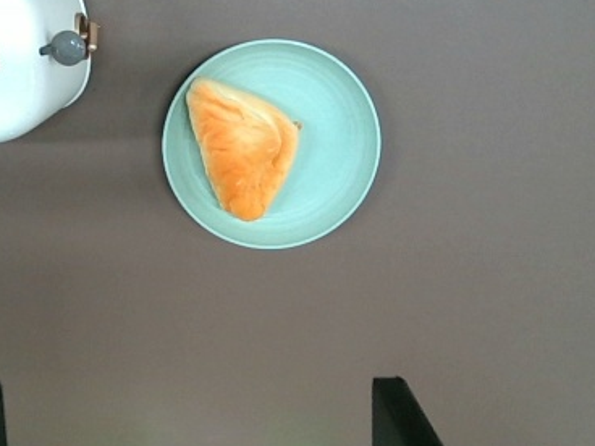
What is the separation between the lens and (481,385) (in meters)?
0.714

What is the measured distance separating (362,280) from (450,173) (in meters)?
0.138

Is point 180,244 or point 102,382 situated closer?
point 180,244

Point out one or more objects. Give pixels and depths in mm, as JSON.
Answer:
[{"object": "button", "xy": [68, 49], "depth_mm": 407}]

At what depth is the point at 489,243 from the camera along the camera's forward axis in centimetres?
65.0

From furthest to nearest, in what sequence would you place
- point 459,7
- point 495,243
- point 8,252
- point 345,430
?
point 345,430 → point 495,243 → point 8,252 → point 459,7

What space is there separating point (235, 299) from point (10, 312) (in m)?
0.234

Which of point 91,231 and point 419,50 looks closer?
point 419,50

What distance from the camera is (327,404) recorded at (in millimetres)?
707

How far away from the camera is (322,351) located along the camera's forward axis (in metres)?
0.681

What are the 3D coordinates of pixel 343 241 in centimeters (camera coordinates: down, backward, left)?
(1.7, -63.5, -4.4)

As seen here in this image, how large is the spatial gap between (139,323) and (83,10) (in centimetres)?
32.2

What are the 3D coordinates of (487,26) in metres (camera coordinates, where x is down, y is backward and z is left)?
(-0.179, -0.568, -0.171)

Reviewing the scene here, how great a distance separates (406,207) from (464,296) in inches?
4.67

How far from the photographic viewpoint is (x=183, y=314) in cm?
65.0

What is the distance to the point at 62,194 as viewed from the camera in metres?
0.590

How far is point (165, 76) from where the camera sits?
1.828 ft

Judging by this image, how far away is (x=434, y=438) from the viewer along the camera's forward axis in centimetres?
11.5
